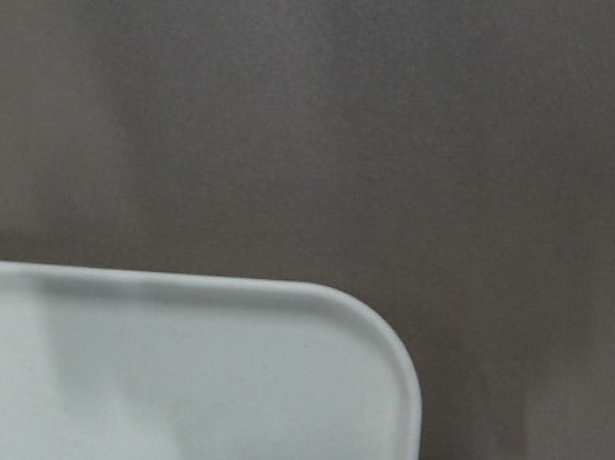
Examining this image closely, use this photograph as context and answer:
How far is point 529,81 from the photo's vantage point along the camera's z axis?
0.170 meters

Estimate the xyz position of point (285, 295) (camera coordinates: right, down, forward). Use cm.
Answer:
(-0.6, 1.8, 17.2)

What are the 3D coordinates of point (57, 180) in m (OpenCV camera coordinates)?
(-0.073, -0.014, 0.184)

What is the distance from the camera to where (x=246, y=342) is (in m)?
0.176

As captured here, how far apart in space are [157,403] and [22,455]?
0.043m

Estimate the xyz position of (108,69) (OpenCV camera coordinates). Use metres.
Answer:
(-0.057, -0.046, 0.180)

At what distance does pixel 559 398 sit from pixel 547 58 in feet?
0.317

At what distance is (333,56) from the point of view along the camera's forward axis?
0.570 ft

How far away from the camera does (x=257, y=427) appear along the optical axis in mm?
176

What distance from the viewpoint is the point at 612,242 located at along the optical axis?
0.171 m

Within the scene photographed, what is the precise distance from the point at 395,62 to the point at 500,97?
1.21 inches

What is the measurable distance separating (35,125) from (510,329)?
149mm

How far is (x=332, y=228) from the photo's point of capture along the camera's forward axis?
6.99 inches

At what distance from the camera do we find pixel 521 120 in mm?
171

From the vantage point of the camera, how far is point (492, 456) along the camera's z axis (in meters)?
0.178

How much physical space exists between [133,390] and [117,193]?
2.23 inches

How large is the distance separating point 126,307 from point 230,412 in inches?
1.64

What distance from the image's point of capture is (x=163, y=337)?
178mm
